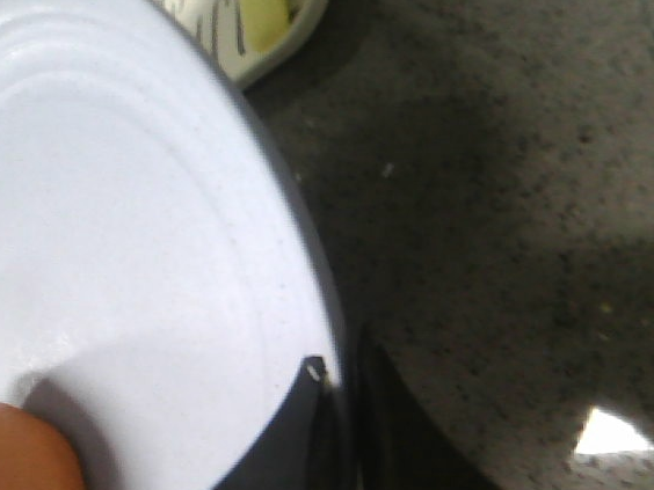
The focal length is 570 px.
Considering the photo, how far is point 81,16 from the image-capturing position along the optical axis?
13.7 centimetres

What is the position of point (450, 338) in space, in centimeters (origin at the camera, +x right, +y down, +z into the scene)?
(3.7, 2.8, 17.0)

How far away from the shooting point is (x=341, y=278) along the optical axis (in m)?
0.200

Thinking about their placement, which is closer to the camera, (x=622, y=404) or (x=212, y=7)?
(x=622, y=404)

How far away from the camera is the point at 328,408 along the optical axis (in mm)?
92

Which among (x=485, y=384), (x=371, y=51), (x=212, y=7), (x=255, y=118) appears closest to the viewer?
(x=255, y=118)

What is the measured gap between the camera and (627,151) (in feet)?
0.454

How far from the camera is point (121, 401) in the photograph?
159mm

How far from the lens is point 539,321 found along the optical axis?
0.500ft

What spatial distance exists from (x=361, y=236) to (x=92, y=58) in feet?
0.317

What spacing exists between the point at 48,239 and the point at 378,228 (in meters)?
0.100

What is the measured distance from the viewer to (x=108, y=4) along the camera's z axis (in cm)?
13.0

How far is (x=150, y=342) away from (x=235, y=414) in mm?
32

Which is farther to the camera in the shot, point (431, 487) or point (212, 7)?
point (212, 7)

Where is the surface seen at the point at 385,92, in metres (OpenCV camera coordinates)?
(0.019, -0.050, 0.187)

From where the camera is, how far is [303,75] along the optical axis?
21.2 cm

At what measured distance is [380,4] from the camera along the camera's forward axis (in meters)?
0.188

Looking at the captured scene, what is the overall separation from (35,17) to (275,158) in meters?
0.088

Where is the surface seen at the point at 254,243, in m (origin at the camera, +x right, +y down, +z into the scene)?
(-0.016, 0.000, 0.127)

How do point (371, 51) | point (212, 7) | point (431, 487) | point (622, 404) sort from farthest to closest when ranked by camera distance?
point (212, 7) > point (371, 51) > point (622, 404) > point (431, 487)

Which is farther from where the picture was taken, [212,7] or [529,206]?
[212,7]

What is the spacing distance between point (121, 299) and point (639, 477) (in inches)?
5.42
